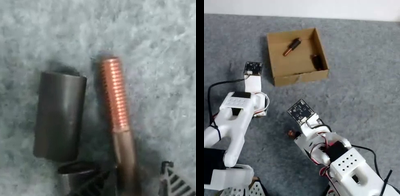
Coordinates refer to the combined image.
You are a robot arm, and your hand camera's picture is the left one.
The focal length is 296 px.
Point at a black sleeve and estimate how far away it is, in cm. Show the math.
Position in the image: (59, 114)
Endpoints: (54, 161), (64, 72)
Size in pixels = √((64 − 54)² + (161 − 72)²) = 90 px
Actual size ≈ 3.4 cm
Distance from the camera = focal length × actual size / size in pixels = 296 × 3.4 / 90 = 11.2 cm
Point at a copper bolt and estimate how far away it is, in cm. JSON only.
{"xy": [118, 117], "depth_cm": 11.9}
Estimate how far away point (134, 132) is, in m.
0.127
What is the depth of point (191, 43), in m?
0.121
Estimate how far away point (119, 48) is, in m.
0.122
